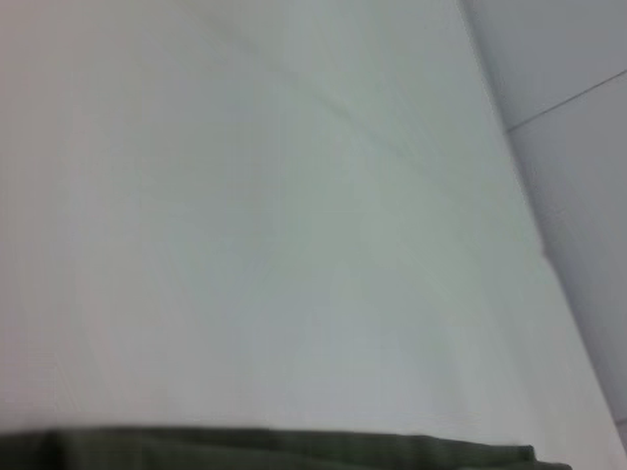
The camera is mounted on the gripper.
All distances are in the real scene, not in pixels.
Distance of point <114, 174> relative to point <370, 328>? Tell me briefly. -> approx 20.1 centimetres
Relative to the camera, is point <601, 410> farther off than point <12, 154>? -> Yes
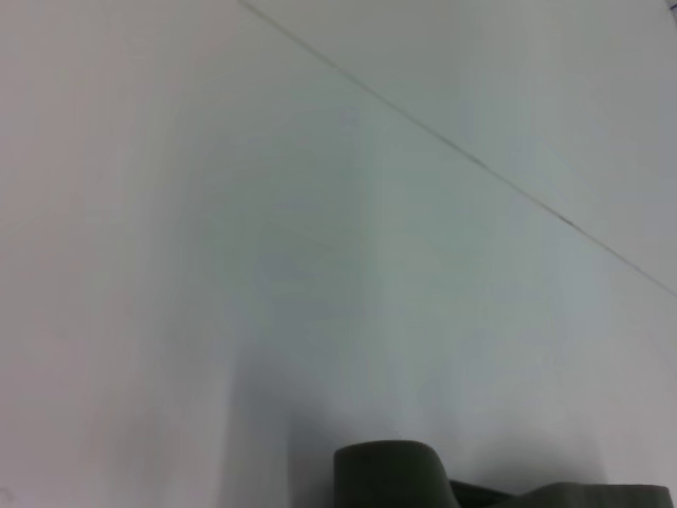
Distance of point <549, 298> relative to point <527, 300>? Tell me briefly. -> approx 2.9 centimetres
Relative to the camera, is point <201, 423> farther off than point <549, 298>? -> No
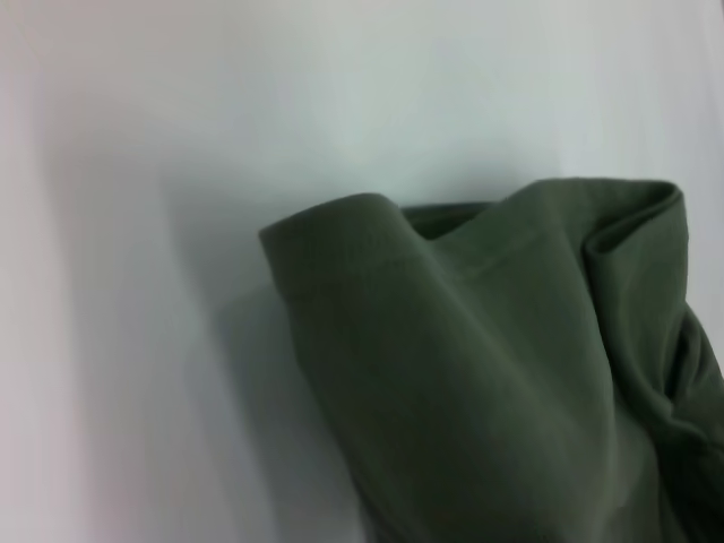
Distance of point <630, 31> relative to point <137, 67>? Tell me briefly. -> approx 39.3 centimetres
Relative to the camera, is point <137, 67> farther off than point <630, 31>? -> No
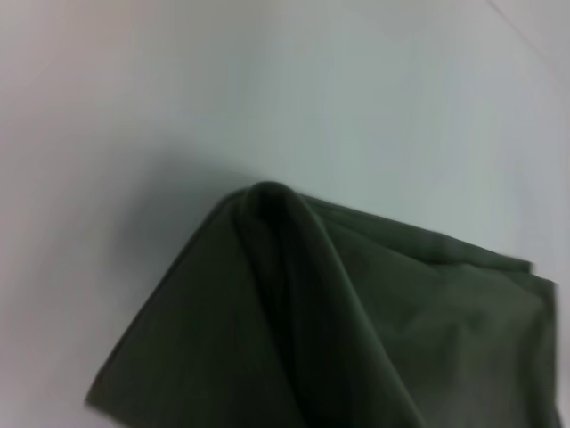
Distance of point <77, 137> relative to point <153, 108>? Tell me briefly. -> approx 3.9 centimetres
Relative to the camera, is point <517, 187> farther off than point <215, 51>? -> Yes
